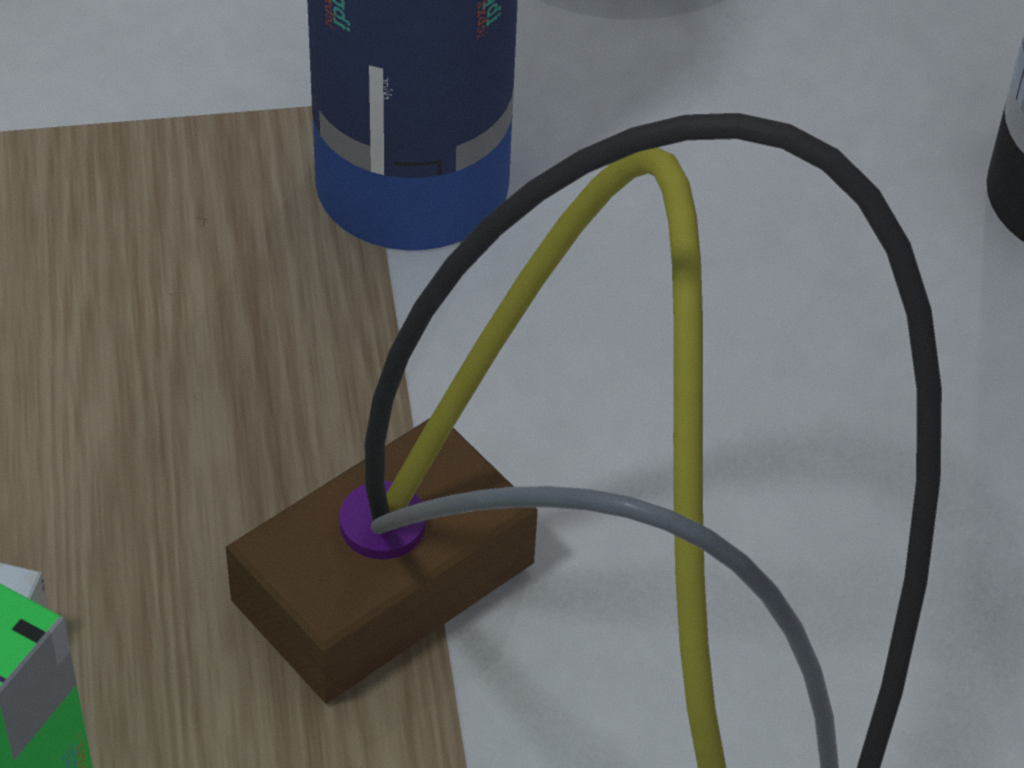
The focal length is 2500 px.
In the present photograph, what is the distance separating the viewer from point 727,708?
833 mm

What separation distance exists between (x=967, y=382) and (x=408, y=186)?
21.9 centimetres

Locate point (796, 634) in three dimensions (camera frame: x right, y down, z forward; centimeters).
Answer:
(6.3, 5.6, 55.6)

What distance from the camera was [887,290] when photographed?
952 mm

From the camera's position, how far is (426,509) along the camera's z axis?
0.610 meters

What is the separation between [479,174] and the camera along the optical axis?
93.8cm

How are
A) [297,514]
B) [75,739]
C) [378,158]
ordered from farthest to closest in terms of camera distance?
1. [378,158]
2. [297,514]
3. [75,739]

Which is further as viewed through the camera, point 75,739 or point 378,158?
point 378,158

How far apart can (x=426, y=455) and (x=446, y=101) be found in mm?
153

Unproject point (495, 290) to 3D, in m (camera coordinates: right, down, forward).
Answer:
(-0.006, -0.035, 0.946)

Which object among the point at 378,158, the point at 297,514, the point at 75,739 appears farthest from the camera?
the point at 378,158

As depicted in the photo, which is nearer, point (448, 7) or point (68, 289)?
point (448, 7)

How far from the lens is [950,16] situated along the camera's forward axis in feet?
3.443

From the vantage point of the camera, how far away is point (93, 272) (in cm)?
94.4

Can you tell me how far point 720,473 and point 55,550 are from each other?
0.235m

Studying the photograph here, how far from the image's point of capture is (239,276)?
945 mm

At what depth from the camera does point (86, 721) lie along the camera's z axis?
32.31 inches

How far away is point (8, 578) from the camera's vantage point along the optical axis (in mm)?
810

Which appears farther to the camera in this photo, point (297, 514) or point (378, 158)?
point (378, 158)

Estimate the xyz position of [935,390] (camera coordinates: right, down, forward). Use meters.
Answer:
(0.105, 0.002, 0.620)

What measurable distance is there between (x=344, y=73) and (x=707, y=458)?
0.189 meters

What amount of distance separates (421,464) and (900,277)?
24.5 cm

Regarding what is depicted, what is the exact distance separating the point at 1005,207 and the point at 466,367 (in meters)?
0.282
